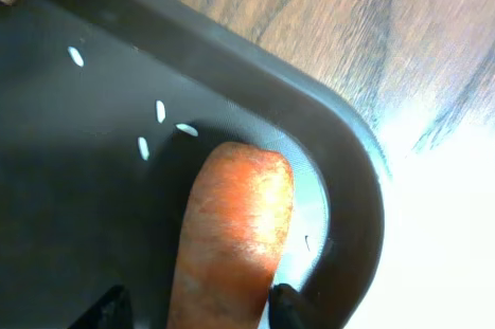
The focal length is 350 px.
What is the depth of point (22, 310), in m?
0.118
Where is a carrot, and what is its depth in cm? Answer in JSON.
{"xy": [239, 207], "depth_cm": 8.8}
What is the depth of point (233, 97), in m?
0.106
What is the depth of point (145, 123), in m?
0.108
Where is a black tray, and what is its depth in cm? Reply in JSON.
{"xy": [20, 212], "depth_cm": 11.3}
